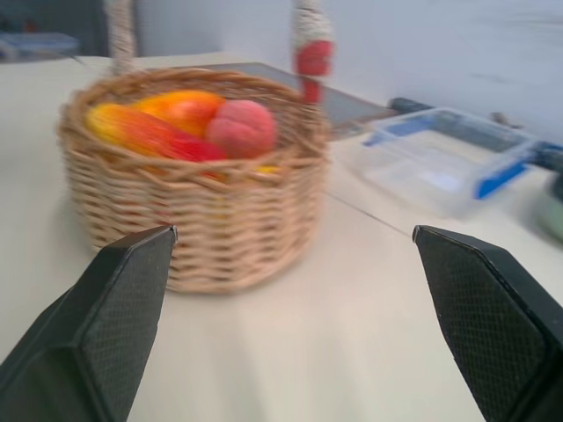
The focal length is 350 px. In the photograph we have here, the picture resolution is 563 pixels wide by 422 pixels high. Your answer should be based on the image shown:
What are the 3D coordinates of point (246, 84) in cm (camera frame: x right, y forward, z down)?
(-2.9, 33.6, -12.2)

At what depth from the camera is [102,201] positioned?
20.9 centimetres

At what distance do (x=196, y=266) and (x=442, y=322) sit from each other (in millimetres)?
161

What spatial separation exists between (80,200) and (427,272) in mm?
216

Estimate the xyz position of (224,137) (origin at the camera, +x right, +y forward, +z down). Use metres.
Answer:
(-0.043, 0.287, -0.060)

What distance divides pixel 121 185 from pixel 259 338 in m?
0.127

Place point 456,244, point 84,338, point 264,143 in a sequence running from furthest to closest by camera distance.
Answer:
point 264,143 → point 456,244 → point 84,338

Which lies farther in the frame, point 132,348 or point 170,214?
point 170,214

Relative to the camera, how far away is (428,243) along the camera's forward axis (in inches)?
3.74

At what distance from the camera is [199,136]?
311 mm

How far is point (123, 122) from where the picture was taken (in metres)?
0.227

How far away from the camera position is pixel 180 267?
8.64 inches

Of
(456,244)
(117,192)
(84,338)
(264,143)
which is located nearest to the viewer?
(84,338)

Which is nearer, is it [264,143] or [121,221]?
[121,221]

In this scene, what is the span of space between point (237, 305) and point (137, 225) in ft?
0.293

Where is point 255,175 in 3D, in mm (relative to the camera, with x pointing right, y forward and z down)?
(-12, 195, -20)

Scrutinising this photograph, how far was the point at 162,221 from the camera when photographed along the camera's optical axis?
18.9cm

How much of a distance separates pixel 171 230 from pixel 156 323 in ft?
0.083

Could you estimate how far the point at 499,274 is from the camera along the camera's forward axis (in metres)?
0.067

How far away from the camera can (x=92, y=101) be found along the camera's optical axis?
0.264m

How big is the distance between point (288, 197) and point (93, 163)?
114mm

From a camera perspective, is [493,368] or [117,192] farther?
[117,192]

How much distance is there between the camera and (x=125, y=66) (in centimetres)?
29.5
